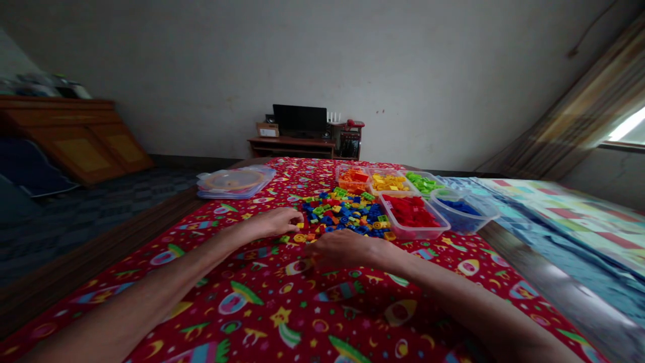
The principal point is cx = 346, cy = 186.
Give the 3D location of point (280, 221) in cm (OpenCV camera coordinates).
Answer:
(-12.1, 8.5, 29.2)

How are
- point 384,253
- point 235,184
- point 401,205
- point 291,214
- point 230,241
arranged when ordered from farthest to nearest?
point 235,184, point 401,205, point 291,214, point 230,241, point 384,253

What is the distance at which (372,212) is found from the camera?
40.3cm

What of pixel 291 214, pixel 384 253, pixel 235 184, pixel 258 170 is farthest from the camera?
pixel 258 170

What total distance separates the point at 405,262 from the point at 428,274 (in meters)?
0.032

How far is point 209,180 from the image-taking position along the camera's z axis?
46.5 centimetres

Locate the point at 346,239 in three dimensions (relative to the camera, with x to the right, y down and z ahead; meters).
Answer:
(-0.001, 0.102, 0.231)

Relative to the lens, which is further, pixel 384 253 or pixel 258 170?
pixel 258 170

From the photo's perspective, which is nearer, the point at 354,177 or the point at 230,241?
the point at 230,241

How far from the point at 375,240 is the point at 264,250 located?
22.0 cm

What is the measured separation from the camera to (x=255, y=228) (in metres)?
0.255

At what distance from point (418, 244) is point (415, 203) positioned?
13.2 centimetres

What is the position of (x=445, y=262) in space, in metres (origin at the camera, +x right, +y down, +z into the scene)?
(0.191, 0.197, 0.308)

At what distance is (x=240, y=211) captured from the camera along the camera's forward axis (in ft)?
1.318

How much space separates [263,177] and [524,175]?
2.954 meters

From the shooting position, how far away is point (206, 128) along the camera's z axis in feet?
5.862

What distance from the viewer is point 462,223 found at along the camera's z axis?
389mm

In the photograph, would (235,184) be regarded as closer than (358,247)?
No

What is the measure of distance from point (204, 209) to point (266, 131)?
1.356m

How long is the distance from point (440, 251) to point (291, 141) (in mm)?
1683

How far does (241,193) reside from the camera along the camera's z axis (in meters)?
0.452

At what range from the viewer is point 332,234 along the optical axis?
249mm

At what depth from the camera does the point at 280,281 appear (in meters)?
0.253
